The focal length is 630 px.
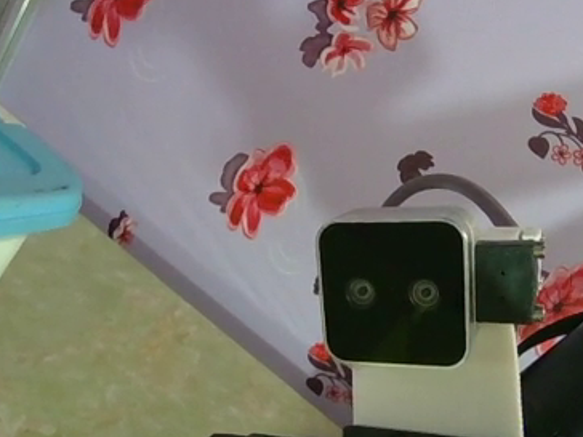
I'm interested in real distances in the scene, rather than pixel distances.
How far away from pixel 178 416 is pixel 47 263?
0.208m

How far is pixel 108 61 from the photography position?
793 millimetres

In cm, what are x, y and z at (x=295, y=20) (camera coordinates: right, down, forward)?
(0.6, -21.6, 71.3)

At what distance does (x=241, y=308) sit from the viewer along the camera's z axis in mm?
774

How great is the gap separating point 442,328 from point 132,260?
1.976 feet

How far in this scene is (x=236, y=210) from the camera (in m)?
0.762

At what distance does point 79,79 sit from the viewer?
0.808m

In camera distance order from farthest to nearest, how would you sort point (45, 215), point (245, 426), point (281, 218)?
point (281, 218)
point (245, 426)
point (45, 215)

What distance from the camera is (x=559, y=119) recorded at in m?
0.633

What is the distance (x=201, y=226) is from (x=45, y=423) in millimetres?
356

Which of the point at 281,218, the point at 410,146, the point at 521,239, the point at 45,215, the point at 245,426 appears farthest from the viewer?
the point at 281,218

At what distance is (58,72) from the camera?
0.816 m

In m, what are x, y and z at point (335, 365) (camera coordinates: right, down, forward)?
(0.053, 0.177, 0.742)

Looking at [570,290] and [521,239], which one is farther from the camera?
[570,290]

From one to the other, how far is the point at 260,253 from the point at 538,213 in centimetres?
32.2

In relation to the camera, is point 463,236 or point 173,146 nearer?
point 463,236

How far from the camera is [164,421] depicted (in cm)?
52.5

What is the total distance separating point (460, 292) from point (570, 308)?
556mm

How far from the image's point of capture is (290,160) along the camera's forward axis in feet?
2.405

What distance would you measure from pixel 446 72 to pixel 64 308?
0.443 m

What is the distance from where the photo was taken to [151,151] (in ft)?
2.588

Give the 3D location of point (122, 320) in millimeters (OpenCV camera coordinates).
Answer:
(-160, 99, 615)

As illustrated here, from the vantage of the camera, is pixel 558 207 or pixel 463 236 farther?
pixel 558 207
